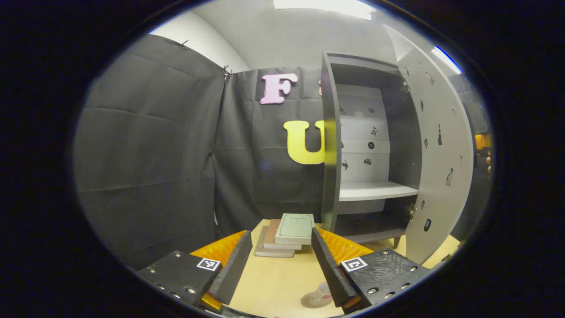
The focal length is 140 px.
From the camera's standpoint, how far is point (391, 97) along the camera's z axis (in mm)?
526

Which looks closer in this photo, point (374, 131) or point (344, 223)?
point (344, 223)

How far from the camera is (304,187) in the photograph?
0.89 metres

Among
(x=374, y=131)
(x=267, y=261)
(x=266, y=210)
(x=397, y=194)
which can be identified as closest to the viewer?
(x=397, y=194)

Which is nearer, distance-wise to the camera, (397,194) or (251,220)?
(397,194)

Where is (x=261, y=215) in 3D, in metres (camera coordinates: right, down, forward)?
(-0.148, 0.448, 0.946)

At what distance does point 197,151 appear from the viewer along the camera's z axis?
2.654 feet

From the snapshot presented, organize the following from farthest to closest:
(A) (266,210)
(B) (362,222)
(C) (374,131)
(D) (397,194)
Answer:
(A) (266,210) → (C) (374,131) → (B) (362,222) → (D) (397,194)

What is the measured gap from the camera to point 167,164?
0.59 m

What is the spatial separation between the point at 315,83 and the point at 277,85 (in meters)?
0.31

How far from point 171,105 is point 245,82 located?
26.24 inches

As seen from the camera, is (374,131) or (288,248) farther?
(374,131)

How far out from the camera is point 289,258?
19.10 inches

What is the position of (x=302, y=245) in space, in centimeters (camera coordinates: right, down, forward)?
(10.3, 48.4, 58.5)

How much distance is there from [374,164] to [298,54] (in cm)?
247.9

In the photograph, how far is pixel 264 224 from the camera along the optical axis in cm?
84.5

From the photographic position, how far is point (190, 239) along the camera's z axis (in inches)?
24.69

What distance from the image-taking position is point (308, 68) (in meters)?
0.97

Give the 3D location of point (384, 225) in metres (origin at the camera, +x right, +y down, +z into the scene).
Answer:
(0.486, 0.345, 0.469)

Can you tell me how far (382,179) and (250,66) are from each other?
3140mm

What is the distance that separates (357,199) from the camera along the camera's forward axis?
1.340ft

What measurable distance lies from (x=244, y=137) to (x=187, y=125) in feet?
1.36

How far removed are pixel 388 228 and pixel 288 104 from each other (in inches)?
41.98
